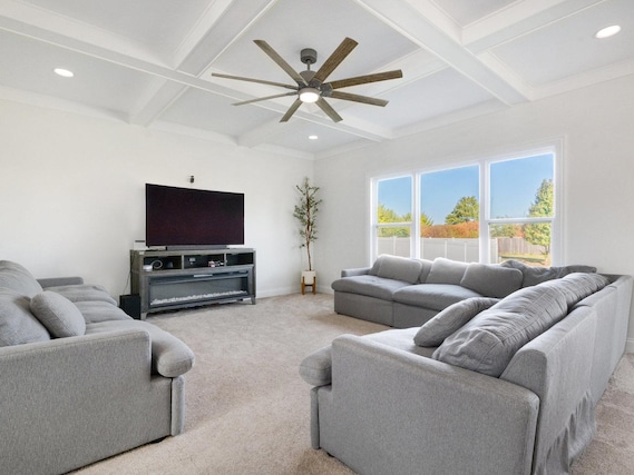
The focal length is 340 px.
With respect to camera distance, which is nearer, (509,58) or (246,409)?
(246,409)

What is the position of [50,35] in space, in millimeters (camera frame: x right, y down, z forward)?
(-2044, -1560, 2646)

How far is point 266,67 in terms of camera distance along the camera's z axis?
334 centimetres

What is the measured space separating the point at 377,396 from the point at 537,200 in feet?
11.7

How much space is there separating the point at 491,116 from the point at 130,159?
191 inches

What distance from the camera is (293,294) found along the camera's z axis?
6.32 metres

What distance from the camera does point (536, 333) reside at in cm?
134

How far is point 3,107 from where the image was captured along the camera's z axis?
3.89 m

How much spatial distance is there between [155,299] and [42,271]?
1.28m

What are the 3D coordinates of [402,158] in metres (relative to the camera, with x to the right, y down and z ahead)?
(1.34, -1.23, 5.17)

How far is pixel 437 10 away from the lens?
2.43 m

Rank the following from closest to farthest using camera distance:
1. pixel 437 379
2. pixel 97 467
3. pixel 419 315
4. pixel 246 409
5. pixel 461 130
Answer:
pixel 437 379 → pixel 97 467 → pixel 246 409 → pixel 419 315 → pixel 461 130

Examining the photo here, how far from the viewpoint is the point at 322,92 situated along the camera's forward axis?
2.82m

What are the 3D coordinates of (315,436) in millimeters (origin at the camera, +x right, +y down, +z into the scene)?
(-4, 1020, 1716)

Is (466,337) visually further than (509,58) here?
No

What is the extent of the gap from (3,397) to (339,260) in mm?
5104

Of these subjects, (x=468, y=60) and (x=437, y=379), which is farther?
(x=468, y=60)

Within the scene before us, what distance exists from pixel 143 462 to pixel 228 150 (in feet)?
15.7

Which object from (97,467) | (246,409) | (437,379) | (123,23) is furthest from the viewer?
(123,23)

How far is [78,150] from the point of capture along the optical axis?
4371mm

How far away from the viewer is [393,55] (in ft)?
10.1

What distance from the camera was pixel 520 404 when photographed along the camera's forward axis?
1.00m

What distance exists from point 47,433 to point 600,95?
16.3ft
